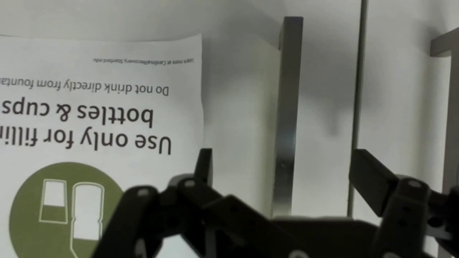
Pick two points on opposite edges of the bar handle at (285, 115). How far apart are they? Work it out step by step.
Real size ≈ 1.3 cm
Opposite edges: (277, 115), (297, 116)
Apparent size = √((297 - 277)² + (116 - 115)²) = 20 px
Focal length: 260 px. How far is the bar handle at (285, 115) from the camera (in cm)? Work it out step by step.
Depth = focal length · real size / apparent size = 260 · 1.3 / 20 = 16.9 cm
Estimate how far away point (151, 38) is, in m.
0.203
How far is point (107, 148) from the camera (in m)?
0.201
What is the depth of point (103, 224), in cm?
19.9
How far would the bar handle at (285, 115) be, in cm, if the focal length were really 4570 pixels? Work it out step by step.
Depth = focal length · real size / apparent size = 4570 · 1.3 / 20 = 297.1 cm
